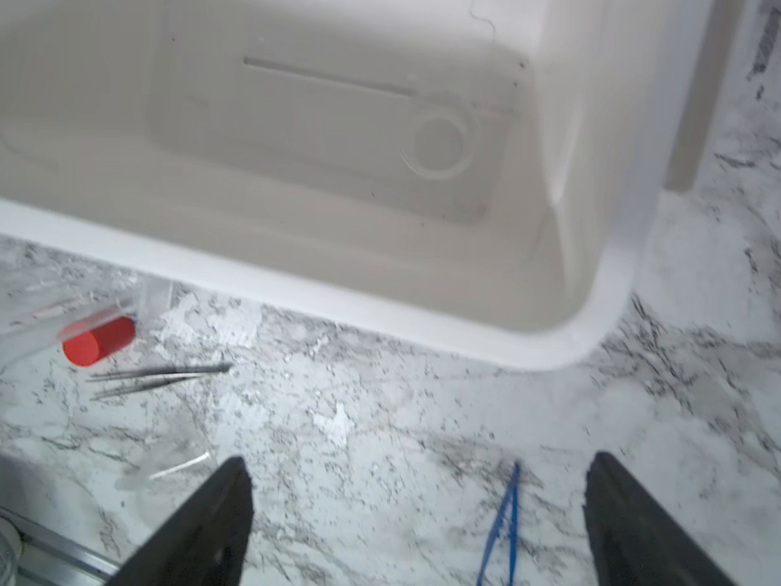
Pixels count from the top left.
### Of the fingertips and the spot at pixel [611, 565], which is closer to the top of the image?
the fingertips

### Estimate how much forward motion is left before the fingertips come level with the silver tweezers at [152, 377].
approximately 0.203 meters

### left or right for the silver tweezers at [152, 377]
left

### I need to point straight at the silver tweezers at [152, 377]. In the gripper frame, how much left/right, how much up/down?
left: 0.204 meters and down: 0.163 meters

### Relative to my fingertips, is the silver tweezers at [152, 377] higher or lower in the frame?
higher

